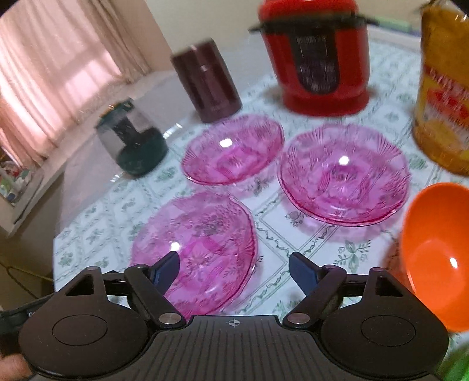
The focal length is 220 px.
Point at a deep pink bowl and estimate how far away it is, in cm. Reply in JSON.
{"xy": [235, 148], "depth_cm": 41.2}
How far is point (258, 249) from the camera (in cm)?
26.8
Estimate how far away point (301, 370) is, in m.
0.037
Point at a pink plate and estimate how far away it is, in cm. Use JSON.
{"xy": [342, 175], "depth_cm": 29.1}
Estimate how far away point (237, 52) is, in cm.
87.3
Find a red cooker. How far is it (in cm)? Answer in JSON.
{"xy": [316, 41], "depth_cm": 26.1}
